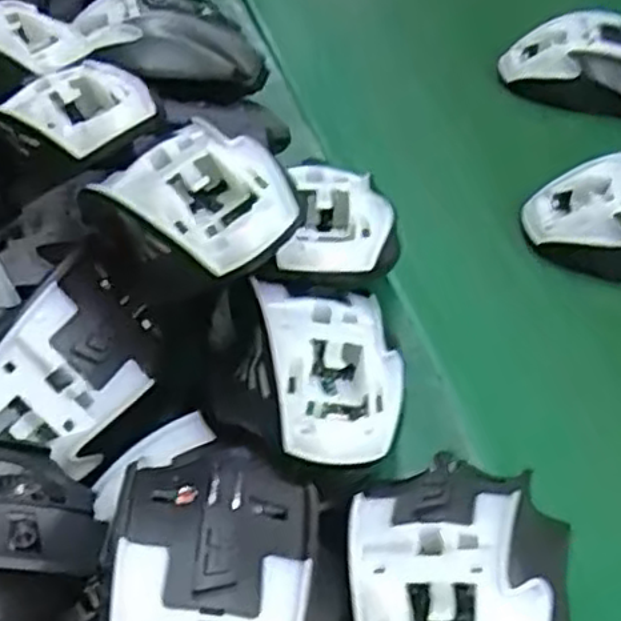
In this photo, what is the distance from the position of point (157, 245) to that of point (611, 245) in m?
0.236

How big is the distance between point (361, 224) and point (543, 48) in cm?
28.2

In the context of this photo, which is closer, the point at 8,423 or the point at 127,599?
the point at 127,599

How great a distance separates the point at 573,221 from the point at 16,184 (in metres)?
0.268

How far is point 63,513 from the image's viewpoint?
0.849ft

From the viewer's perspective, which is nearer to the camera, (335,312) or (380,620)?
(380,620)

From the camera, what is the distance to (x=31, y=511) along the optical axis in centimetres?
25.3

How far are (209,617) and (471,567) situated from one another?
0.077m

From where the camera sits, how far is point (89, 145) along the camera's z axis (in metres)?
0.322

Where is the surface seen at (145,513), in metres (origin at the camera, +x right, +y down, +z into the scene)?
(-0.047, 0.058, 0.241)

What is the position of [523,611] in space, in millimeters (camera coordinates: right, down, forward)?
(59, 83, 231)

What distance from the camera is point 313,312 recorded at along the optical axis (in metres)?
0.316

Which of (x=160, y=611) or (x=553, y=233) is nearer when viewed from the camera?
(x=160, y=611)

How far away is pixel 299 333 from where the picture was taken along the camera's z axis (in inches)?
12.06

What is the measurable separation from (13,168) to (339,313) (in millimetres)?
146

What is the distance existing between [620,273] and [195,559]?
29.3 cm

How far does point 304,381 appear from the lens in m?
0.298

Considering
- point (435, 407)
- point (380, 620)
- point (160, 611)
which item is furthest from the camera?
point (435, 407)

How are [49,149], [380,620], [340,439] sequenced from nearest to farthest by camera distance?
[380,620] < [340,439] < [49,149]

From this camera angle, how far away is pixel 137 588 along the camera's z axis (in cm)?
21.6

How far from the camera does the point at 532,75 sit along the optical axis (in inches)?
21.39

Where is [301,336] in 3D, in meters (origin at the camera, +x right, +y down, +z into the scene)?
(-0.003, 0.009, 0.303)

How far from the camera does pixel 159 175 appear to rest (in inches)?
12.21
